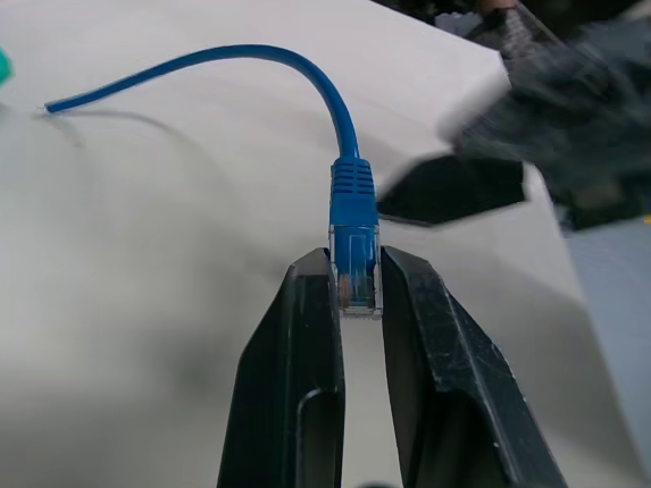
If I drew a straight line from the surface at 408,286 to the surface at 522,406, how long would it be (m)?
0.027 m.
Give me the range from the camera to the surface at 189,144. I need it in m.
0.231 m.
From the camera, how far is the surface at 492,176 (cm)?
14.7 cm.
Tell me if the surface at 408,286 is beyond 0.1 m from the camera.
No.
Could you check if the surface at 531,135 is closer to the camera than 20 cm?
Yes.
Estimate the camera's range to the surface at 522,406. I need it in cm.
6.2 cm.
